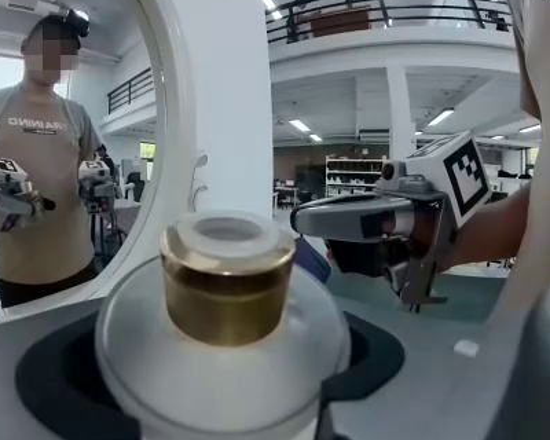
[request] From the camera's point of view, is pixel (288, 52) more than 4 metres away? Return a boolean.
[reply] False
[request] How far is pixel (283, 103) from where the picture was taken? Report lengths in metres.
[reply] Approximately 3.70 metres.
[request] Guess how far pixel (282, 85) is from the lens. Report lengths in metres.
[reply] Approximately 2.77 metres.
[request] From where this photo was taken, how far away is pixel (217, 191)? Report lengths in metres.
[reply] Approximately 0.46 metres.
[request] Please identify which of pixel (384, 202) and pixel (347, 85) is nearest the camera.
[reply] Pixel (384, 202).
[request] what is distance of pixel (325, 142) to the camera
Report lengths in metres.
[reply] Approximately 5.46 metres.
